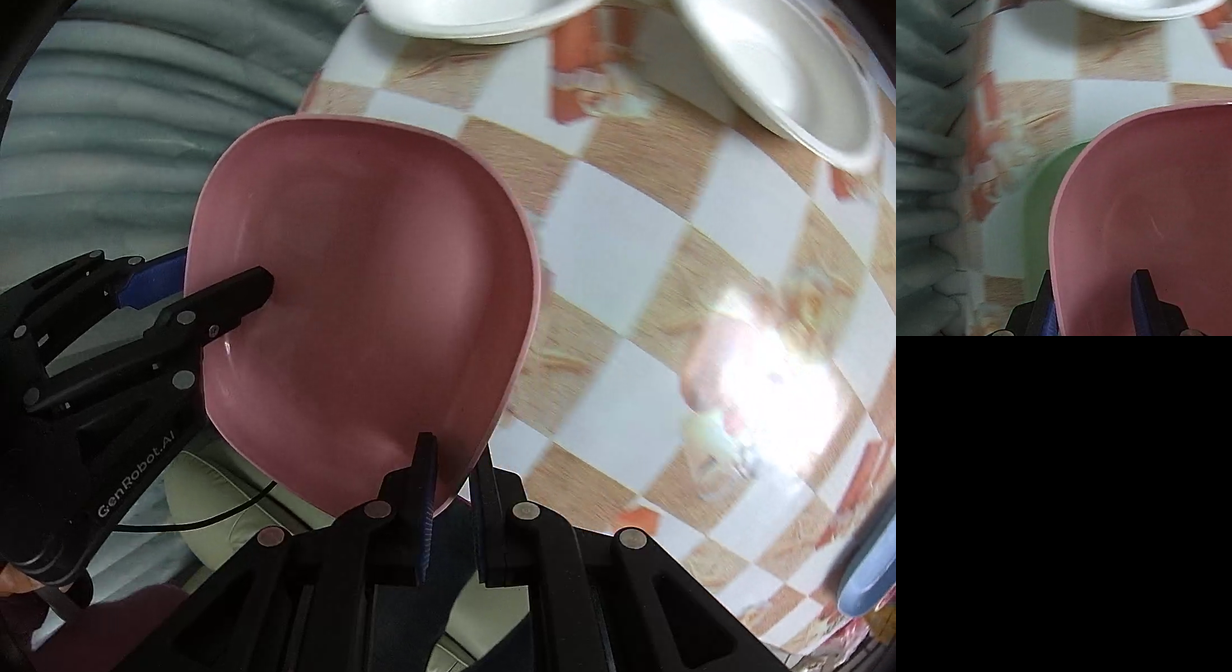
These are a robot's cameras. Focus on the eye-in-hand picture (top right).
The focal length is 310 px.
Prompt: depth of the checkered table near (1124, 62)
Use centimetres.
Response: 20.0 centimetres

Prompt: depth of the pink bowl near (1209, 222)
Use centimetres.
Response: 12.0 centimetres

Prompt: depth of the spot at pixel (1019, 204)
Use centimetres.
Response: 20.2 centimetres

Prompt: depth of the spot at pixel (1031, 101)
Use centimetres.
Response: 20.7 centimetres

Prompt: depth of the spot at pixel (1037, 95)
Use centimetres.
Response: 20.7 centimetres

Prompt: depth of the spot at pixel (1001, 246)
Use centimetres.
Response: 20.2 centimetres

